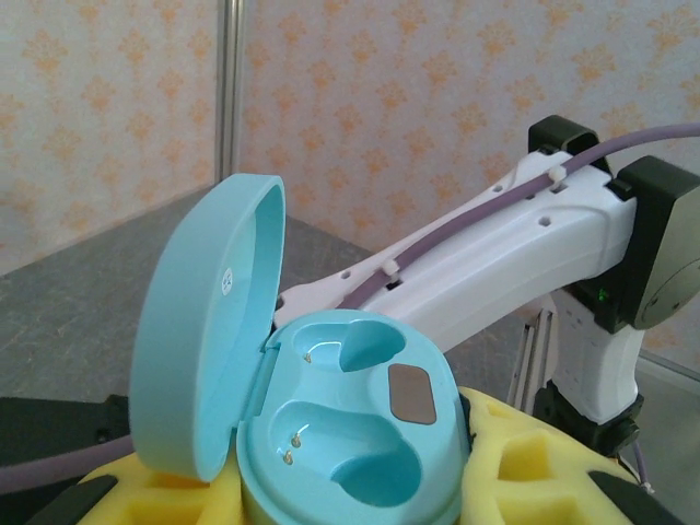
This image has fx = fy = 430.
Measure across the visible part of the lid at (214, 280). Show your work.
Physical size ~ 4.8 cm
Edge pixels: (170, 472), (239, 174)
Size in the image = sqrt((239 - 170)**2 + (472 - 174)**2) = 306 px
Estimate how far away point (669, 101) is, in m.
0.58
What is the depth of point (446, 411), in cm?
7.7
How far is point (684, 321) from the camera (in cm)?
68.9
